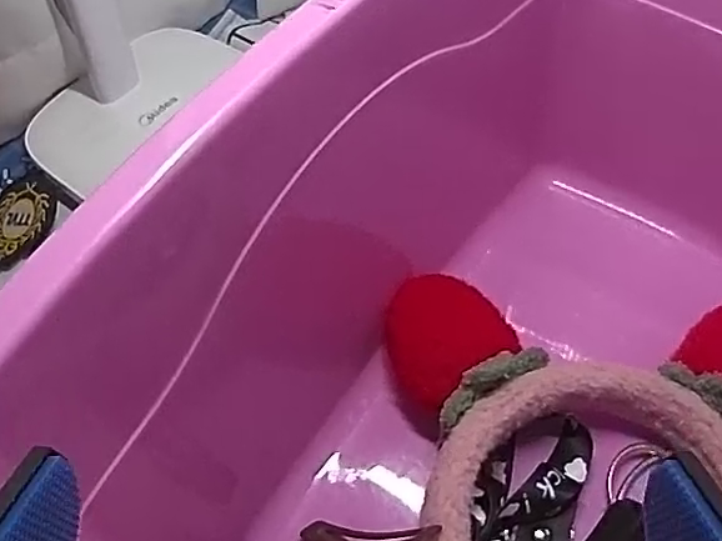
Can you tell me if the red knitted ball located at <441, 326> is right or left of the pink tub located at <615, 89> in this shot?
Left.

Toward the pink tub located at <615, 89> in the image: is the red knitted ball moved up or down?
Up.

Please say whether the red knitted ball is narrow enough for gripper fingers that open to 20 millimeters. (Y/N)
N.

